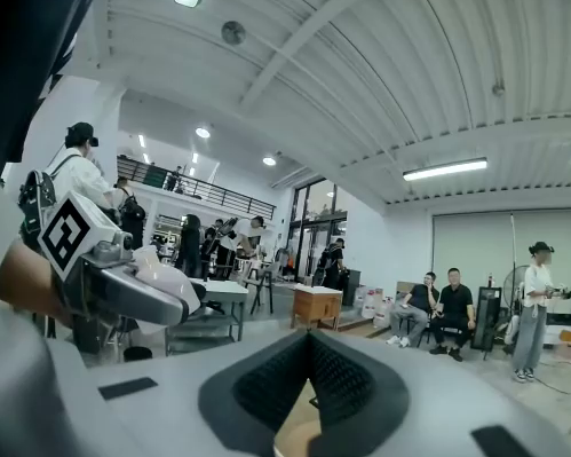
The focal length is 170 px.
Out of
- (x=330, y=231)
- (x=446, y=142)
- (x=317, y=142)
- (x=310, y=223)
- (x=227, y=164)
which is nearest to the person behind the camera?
(x=446, y=142)

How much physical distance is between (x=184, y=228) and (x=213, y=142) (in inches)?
252.18

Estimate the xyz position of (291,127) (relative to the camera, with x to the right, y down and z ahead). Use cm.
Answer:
(4.8, -136.6, 221.4)

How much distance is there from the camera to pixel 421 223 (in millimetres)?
3145

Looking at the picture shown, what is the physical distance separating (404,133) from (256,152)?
6367 millimetres

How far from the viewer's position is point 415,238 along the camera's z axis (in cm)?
317.8

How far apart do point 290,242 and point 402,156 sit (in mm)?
5857

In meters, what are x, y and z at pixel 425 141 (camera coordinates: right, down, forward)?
(1.736, -1.183, 1.699)

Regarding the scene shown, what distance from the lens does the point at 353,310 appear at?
3.103 meters

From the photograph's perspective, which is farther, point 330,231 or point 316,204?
point 316,204

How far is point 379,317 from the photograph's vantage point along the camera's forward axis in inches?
102.86

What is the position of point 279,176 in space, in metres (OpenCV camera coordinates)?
(-0.309, -2.541, 8.512)

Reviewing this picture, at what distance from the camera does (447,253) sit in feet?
8.517

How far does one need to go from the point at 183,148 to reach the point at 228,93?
713.8cm

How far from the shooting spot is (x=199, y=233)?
1.804 m

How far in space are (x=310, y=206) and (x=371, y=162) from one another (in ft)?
15.458

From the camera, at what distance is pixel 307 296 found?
208.4cm

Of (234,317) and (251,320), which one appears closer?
(234,317)

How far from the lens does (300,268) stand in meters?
6.493

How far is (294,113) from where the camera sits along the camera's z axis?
199.6 centimetres

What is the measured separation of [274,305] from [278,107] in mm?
2953

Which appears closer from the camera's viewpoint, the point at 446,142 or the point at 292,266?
the point at 446,142

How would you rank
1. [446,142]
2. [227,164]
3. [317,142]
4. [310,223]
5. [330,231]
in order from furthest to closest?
[227,164], [310,223], [330,231], [317,142], [446,142]
